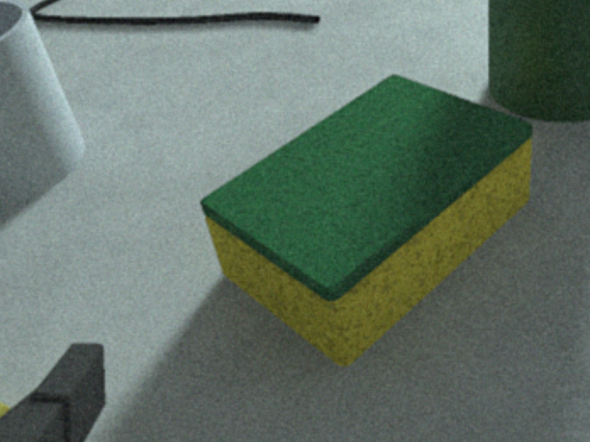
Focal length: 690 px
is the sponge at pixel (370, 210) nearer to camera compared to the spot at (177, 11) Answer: yes
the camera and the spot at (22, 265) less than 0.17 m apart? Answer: no
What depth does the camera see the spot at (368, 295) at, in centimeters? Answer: 21.4 cm
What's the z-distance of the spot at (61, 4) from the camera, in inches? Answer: 20.2 in
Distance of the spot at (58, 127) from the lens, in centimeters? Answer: 32.3 cm
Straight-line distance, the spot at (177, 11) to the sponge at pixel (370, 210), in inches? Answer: 11.9 in
